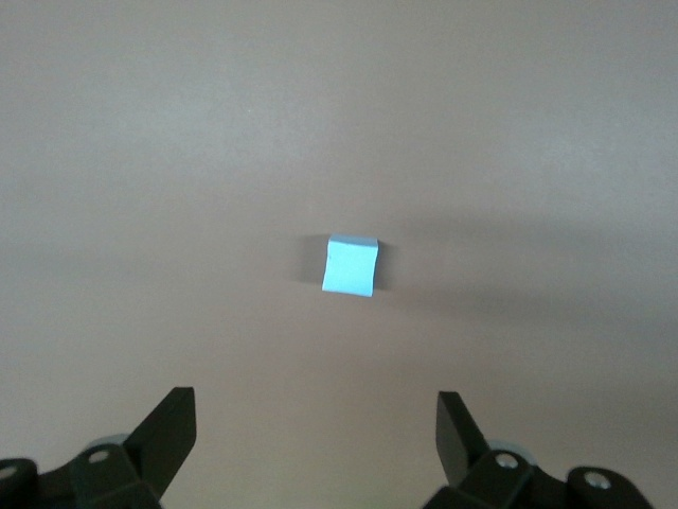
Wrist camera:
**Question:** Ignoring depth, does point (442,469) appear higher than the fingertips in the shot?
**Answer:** No.

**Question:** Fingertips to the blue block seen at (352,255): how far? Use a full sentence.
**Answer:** Right now, the blue block seen at (352,255) is 12.7 in from the gripper tips.

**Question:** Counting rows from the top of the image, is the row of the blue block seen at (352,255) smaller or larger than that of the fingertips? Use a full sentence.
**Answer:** The row number is smaller for the blue block seen at (352,255).

